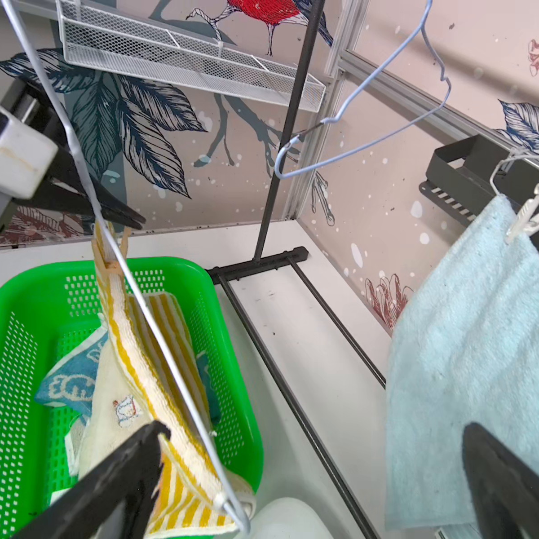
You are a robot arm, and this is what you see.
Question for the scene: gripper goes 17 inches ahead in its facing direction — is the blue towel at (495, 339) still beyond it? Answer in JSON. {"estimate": false}
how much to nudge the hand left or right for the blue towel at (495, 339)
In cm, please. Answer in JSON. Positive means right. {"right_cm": 19.2}
